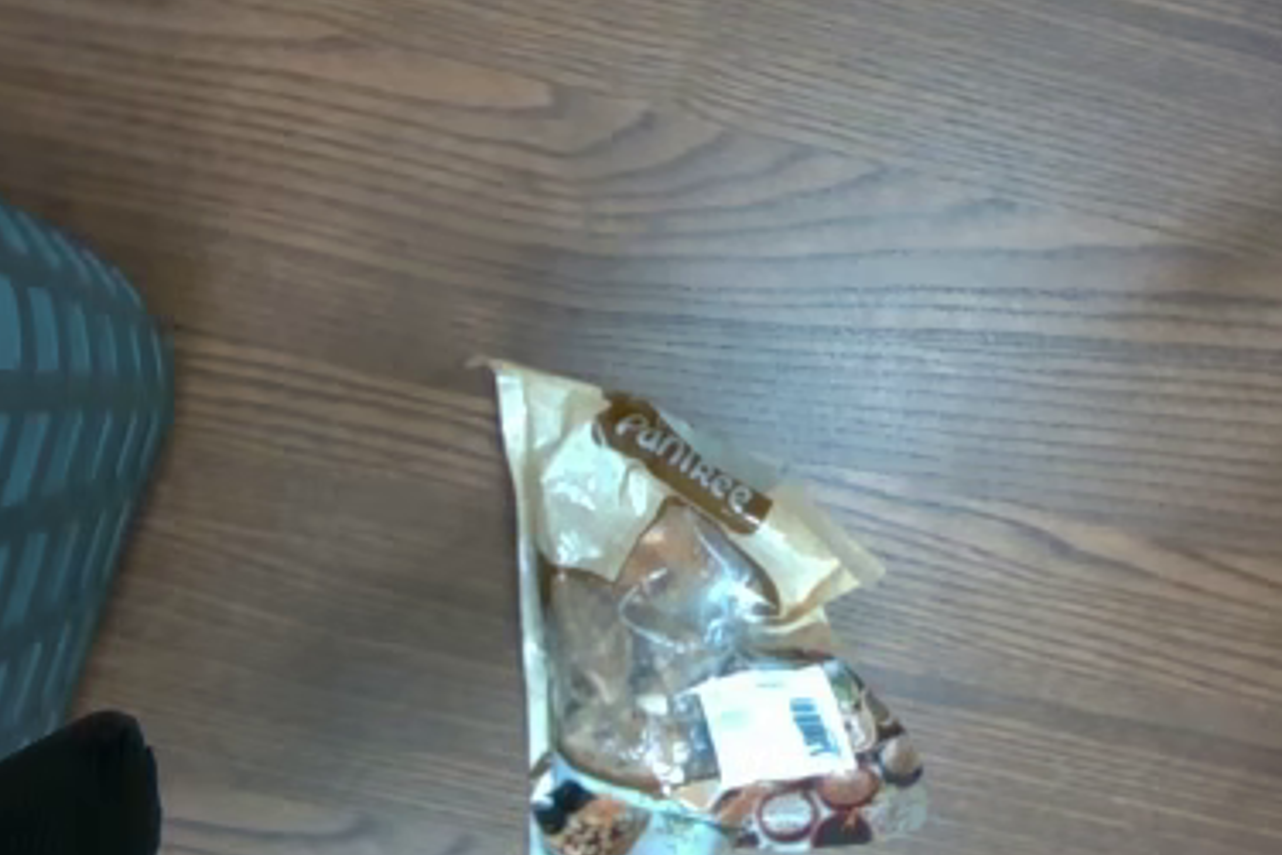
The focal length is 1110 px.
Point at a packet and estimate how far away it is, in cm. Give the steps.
Position in the image: (716, 743)
Edges: (692, 432), (728, 847)
Apparent size = sqrt((728 - 692)^2 + (847 - 432)^2) = 417 px
Real size: about 16.0 cm
Distance from the camera = focal length * real size / apparent size = 1110 * 16.0 / 417 = 42.6 cm
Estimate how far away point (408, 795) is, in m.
0.416
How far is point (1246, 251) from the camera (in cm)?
45.2
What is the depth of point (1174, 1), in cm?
45.1
